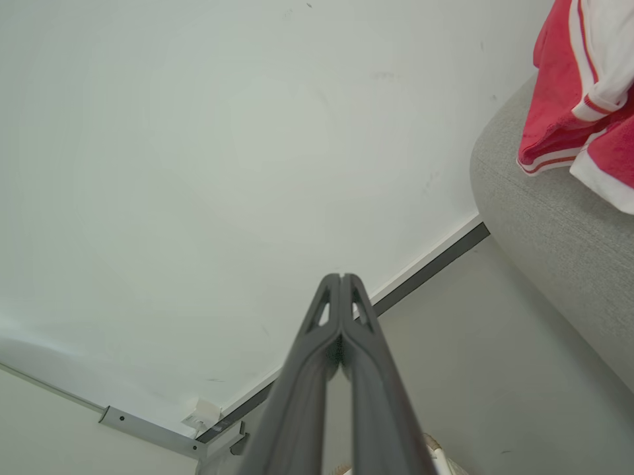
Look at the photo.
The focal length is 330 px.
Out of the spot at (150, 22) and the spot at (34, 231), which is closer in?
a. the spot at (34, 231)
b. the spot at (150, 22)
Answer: b.
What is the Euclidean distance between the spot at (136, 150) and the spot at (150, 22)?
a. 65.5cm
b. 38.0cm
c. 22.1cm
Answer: c.
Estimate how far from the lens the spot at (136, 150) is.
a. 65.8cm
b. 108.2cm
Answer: a.
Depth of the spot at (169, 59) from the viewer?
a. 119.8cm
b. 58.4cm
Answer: b.
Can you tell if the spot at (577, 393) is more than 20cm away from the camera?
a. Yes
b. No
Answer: a.
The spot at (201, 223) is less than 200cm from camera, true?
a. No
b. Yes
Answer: b.
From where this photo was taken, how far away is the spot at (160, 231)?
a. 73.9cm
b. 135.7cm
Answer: a.
